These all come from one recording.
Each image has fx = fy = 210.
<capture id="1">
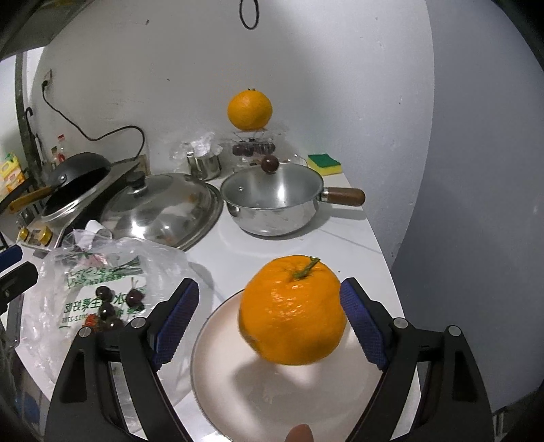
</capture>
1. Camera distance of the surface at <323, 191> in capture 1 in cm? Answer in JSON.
{"result_cm": 31.1}
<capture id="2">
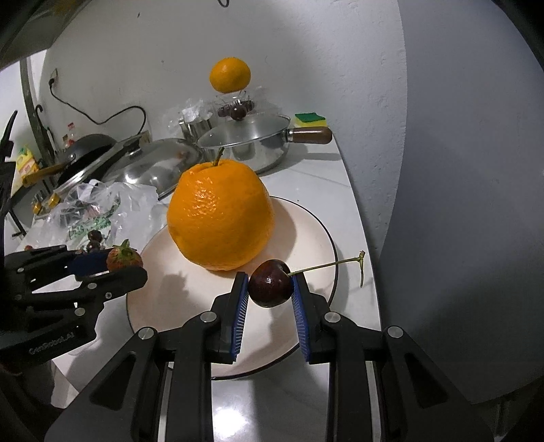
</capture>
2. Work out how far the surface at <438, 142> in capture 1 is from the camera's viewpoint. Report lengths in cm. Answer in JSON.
{"result_cm": 27.6}
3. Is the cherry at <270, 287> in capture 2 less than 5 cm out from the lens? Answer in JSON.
{"result": false}
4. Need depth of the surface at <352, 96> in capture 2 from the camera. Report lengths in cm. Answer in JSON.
{"result_cm": 47.7}
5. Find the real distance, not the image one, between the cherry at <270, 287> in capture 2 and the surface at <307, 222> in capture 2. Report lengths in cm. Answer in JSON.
{"result_cm": 9.6}
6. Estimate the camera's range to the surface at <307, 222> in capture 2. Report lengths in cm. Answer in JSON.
{"result_cm": 19.1}
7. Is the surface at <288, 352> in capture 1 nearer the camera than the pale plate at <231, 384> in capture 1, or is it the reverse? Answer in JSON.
{"result": "surface at <288, 352> in capture 1"}
